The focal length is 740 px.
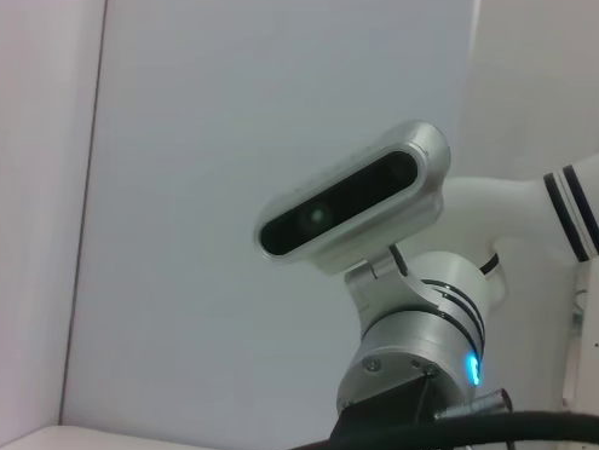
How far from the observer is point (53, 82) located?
2.385ft

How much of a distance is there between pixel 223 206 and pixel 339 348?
0.193m

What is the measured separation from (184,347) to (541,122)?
1.172m

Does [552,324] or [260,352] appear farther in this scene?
[552,324]

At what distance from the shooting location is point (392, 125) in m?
0.746

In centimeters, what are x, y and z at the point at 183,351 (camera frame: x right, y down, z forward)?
(-12.3, 13.5, 78.4)

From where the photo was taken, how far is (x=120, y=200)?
0.801 m

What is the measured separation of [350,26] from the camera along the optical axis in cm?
75.5

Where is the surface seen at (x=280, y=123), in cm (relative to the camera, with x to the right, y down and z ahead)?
(-2.0, -10.5, 76.8)

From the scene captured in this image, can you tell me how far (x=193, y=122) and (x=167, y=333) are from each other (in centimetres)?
22.5

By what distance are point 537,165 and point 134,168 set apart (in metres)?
1.138

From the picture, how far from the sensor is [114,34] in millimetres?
806

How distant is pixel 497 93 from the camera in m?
1.666

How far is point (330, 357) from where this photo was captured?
756mm

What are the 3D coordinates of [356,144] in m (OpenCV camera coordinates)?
(0.058, -0.082, 0.752)

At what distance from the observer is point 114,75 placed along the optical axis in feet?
2.640

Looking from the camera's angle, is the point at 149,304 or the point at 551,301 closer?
the point at 149,304

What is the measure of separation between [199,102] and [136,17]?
11.5cm

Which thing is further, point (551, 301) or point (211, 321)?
point (551, 301)

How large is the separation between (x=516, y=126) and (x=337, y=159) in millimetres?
1033

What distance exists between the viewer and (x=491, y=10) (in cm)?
165.7
